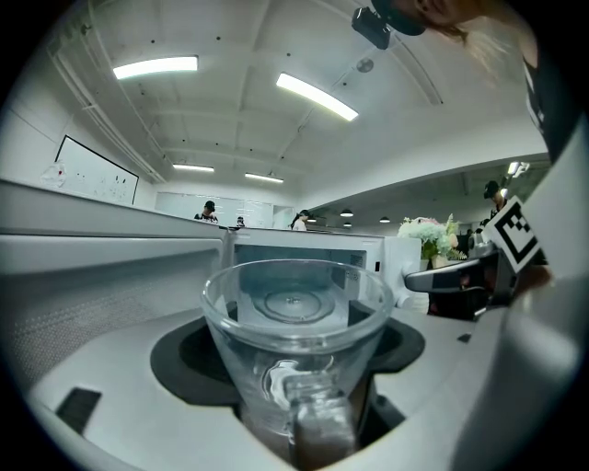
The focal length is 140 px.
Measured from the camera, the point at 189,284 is 15.0 cm away.
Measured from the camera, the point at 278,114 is 263.3 cm away.
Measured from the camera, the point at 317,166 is 458.8 cm away.
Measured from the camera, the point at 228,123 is 282.3 cm away.
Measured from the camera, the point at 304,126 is 299.7 cm away.
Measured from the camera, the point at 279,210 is 541.2 cm away.
